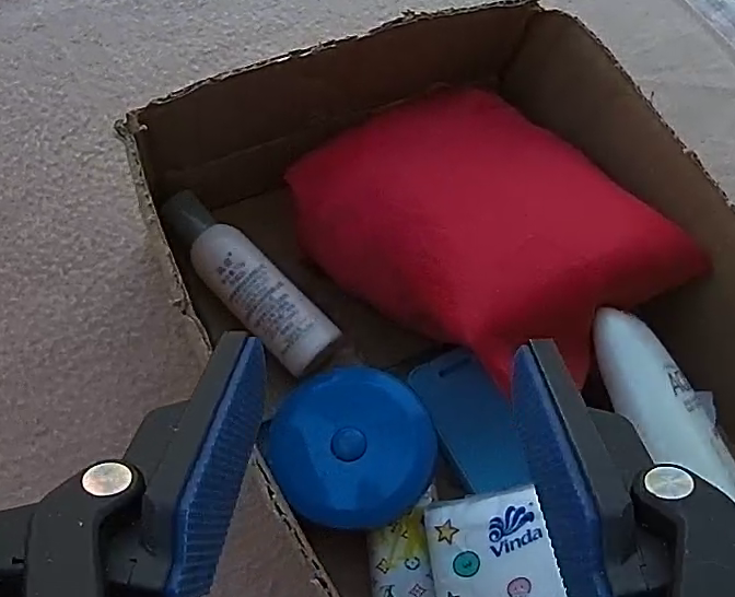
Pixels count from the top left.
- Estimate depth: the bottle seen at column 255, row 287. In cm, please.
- approximately 20.8 cm
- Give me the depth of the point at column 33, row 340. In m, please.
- approximately 0.214 m
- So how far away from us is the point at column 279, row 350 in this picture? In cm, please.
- approximately 20.6 cm
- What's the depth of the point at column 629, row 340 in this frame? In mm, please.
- approximately 196 mm
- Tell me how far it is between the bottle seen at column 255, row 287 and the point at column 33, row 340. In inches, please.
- approximately 3.3 in
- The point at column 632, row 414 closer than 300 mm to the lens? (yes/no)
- yes
